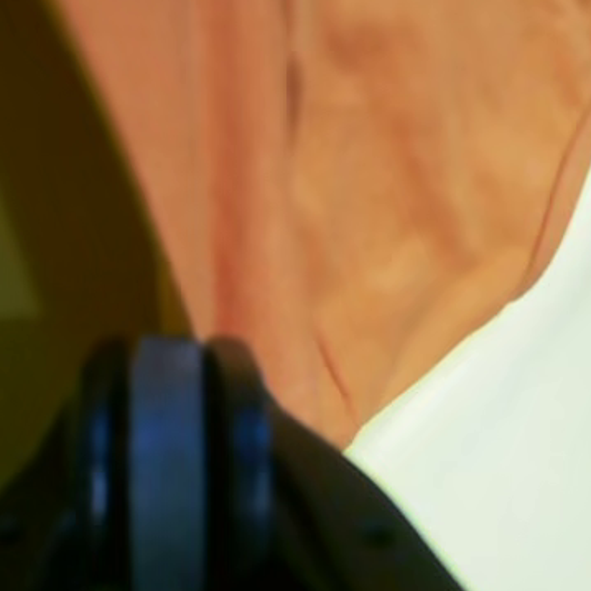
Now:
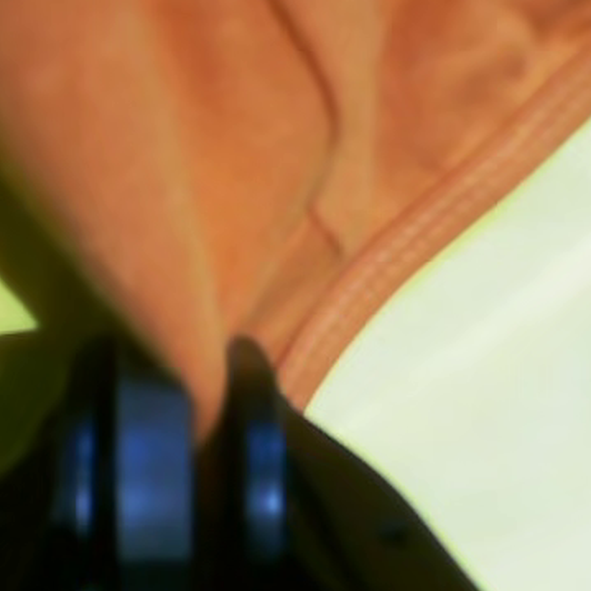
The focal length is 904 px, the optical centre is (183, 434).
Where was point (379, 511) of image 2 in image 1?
on the gripper
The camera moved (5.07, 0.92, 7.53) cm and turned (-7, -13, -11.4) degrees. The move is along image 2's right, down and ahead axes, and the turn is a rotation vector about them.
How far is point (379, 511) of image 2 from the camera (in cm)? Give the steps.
Same point in image 1: it moves with the camera, so can't triangulate
Depth ~ 8.8 cm
